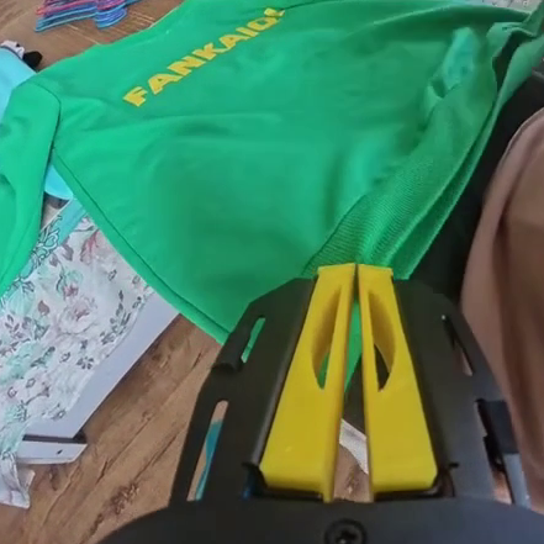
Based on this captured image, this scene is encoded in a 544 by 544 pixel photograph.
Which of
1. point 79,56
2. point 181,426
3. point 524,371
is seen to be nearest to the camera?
point 524,371

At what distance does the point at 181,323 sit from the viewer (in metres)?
0.992

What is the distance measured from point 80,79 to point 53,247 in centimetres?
29.6

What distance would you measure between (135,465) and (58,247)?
0.675m

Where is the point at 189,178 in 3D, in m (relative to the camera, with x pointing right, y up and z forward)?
(-0.092, 0.100, 0.372)

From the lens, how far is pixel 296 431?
7.1cm

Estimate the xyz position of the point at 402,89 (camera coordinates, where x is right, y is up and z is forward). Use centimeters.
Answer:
(15.2, 22.8, 37.3)

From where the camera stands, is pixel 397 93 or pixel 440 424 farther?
pixel 397 93

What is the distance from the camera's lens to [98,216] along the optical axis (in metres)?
0.379

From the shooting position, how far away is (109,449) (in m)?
0.868

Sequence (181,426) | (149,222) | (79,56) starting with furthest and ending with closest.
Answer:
(181,426), (79,56), (149,222)

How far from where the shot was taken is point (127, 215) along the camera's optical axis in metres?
0.371

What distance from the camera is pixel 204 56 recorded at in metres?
0.533

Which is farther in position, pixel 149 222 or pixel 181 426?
pixel 181 426

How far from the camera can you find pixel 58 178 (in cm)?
40.8

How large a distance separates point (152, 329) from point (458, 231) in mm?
776

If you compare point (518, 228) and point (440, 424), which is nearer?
point (440, 424)

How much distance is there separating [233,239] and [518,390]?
0.249 meters

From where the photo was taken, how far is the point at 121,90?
20.05 inches

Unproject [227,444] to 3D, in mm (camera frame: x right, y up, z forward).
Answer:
(-11, -36, 70)

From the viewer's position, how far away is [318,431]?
70 mm

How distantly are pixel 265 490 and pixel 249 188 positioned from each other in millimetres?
299

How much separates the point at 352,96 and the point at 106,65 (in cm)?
45.5
